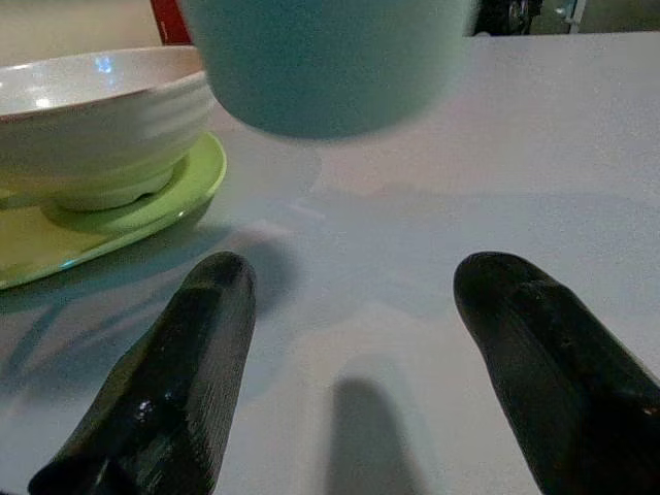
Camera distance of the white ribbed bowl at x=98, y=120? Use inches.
The white ribbed bowl at x=98, y=120 sits about 6.9 inches away.
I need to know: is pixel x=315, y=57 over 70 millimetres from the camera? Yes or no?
yes
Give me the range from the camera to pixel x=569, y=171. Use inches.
9.8 inches.
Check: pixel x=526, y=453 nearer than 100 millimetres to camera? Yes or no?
yes
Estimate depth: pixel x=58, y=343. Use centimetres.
Looks like 16.5 centimetres.
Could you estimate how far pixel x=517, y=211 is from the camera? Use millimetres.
Close to 217 millimetres.
